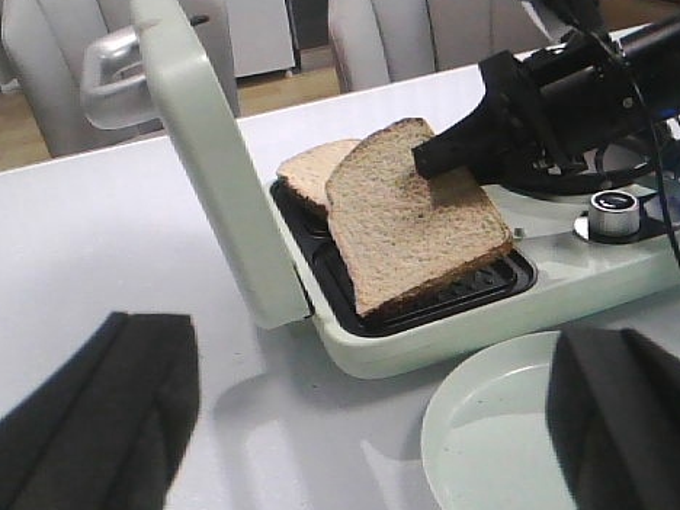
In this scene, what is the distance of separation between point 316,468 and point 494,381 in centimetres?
12.1

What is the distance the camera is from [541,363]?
457mm

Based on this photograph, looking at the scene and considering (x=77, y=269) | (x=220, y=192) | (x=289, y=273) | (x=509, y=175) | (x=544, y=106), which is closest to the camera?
(x=220, y=192)

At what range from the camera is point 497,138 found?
424mm

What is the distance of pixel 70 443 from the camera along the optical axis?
0.081 m

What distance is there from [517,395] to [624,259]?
11.4 centimetres

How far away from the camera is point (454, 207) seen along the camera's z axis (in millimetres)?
451

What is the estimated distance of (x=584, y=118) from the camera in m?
0.404

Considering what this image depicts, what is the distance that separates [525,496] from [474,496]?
0.027 m

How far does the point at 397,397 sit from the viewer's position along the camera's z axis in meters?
0.467

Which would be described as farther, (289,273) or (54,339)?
(54,339)

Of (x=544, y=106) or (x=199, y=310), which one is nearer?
(x=544, y=106)

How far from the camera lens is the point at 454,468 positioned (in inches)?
16.05

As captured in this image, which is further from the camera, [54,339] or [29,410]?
[54,339]

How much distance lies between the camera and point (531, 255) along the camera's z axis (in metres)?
0.476

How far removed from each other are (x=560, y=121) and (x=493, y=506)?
0.218 m

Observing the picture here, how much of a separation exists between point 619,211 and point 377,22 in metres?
1.008

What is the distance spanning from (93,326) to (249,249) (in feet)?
0.890

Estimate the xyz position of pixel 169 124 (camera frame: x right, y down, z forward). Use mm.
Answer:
(-79, -61, 333)

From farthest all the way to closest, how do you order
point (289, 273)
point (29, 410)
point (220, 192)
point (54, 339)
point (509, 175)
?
1. point (54, 339)
2. point (509, 175)
3. point (289, 273)
4. point (220, 192)
5. point (29, 410)

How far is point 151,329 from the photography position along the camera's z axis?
0.104m

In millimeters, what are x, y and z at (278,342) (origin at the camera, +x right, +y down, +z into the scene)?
(-45, 63, 530)

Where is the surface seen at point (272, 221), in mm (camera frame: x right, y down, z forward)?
(-34, -17, 360)
